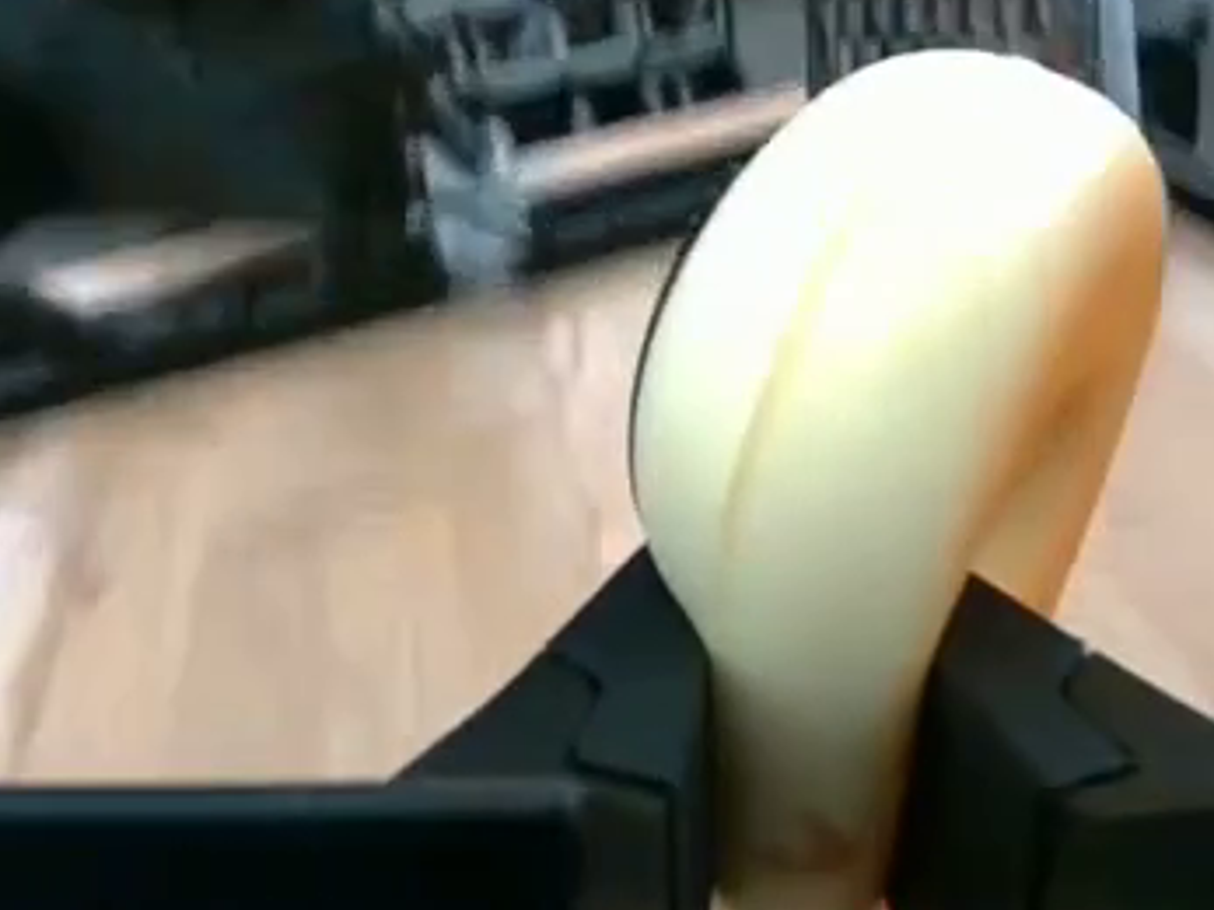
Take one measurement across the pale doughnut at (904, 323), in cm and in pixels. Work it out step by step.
Actual span ≈ 6.0 cm
Opposite edges: (721, 809), (1008, 57)
Span in the image = √((1008 − 721)² + (809 − 57)²) = 805 px
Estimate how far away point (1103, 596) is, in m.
0.33
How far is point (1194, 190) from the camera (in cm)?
52.0
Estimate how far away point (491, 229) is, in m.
0.58
